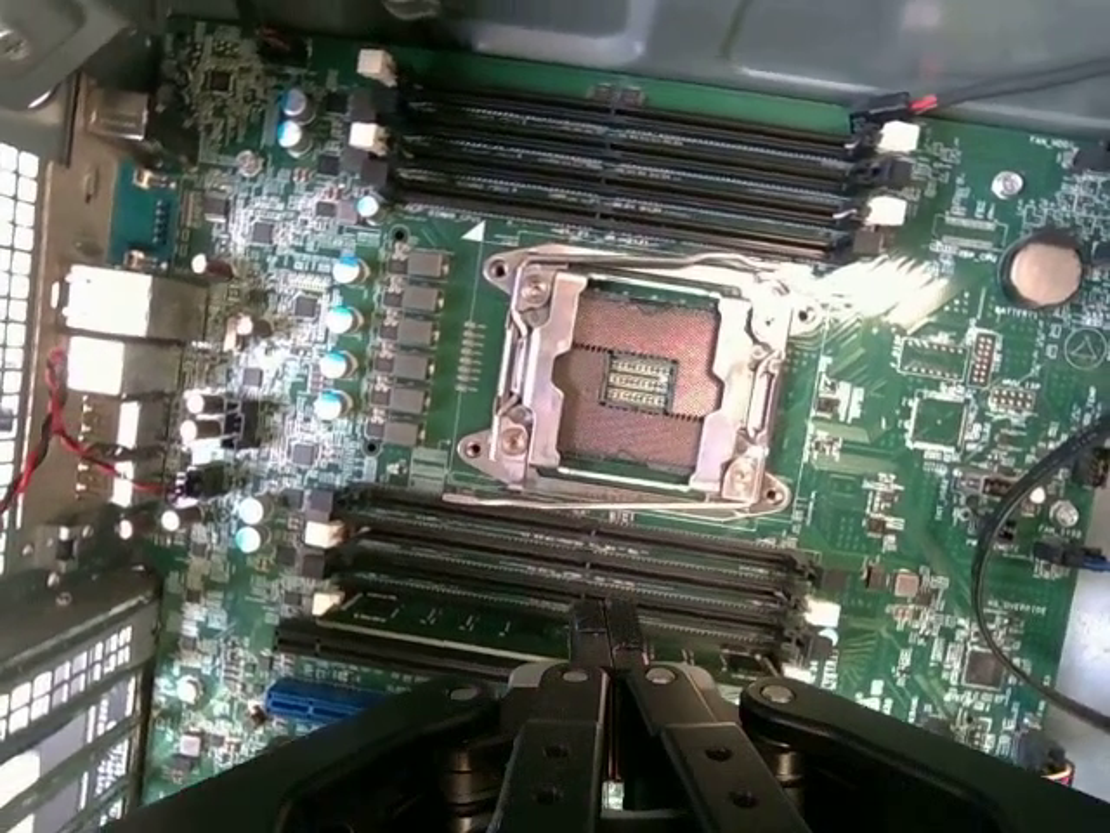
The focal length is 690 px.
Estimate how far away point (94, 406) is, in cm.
20.0
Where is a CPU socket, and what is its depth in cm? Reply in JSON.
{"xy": [637, 389], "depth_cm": 20.9}
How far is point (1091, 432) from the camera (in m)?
0.18
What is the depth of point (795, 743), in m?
0.10
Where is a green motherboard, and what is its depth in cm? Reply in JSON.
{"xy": [930, 386], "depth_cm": 20.5}
